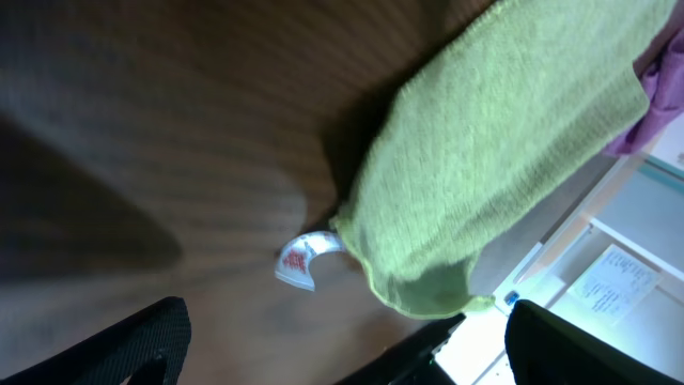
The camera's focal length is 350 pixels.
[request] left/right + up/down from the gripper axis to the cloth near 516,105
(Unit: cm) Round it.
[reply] right by 9 centimetres and up by 3 centimetres
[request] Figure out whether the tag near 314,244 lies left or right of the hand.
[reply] left
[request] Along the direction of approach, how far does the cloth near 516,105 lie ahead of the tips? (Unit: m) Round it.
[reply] 0.12 metres
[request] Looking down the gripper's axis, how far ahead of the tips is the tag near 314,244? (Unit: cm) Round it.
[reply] 6 centimetres
